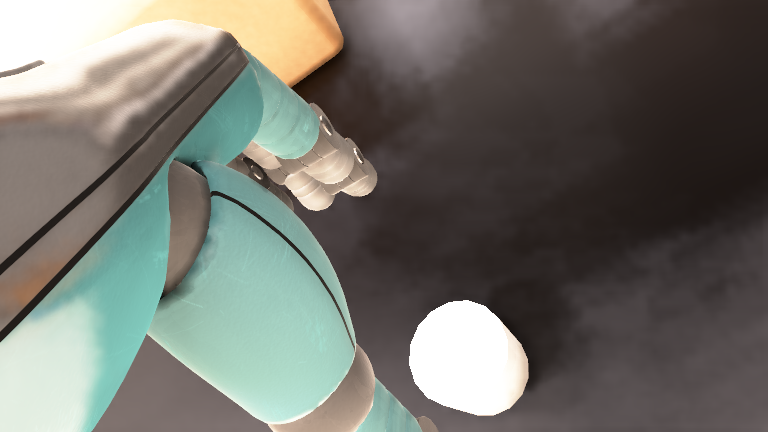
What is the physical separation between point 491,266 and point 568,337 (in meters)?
0.047

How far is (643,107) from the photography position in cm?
26.4

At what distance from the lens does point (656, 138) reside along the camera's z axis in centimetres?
25.5

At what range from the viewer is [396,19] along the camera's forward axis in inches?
14.83

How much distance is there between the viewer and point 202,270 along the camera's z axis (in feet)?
0.282

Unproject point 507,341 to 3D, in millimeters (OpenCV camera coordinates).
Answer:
(45, 45, 218)

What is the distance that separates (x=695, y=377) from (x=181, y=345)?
18.5cm

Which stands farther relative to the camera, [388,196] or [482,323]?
[388,196]

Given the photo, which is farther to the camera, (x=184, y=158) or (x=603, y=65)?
(x=603, y=65)

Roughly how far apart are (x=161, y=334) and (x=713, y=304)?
0.647ft

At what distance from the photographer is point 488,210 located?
0.281 metres

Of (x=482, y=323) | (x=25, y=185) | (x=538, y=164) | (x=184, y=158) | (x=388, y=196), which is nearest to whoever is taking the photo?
(x=25, y=185)

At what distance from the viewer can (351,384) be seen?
11.0cm

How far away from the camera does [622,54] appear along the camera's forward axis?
11.09 inches

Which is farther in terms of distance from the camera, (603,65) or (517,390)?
(603,65)

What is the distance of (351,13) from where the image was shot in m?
0.403

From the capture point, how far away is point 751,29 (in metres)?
0.255

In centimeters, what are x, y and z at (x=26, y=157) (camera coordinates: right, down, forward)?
(-3.8, -0.6, 6.5)

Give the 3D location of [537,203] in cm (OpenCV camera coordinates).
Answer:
(6.9, -0.6, 27.0)

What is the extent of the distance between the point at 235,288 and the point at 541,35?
0.267 m

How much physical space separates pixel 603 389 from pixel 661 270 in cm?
5.1

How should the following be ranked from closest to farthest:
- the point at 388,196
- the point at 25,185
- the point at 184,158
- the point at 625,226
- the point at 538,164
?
the point at 25,185 < the point at 184,158 < the point at 625,226 < the point at 538,164 < the point at 388,196

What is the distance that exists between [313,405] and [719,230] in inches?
7.31
